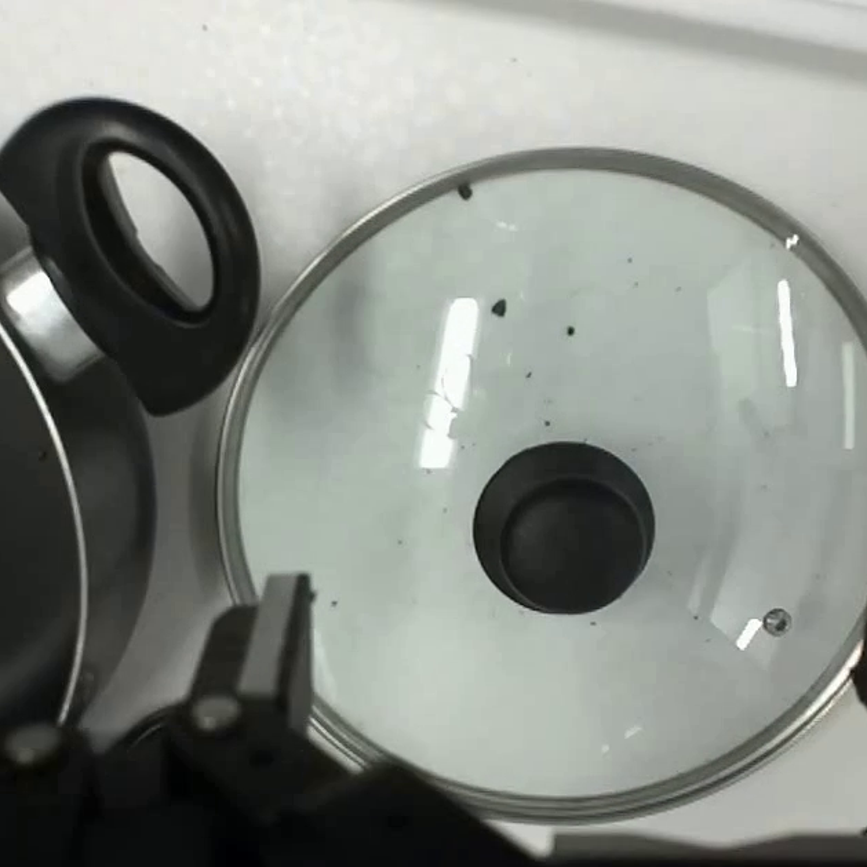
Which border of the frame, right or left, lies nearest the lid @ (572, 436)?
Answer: right
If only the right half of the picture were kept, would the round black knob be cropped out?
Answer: no
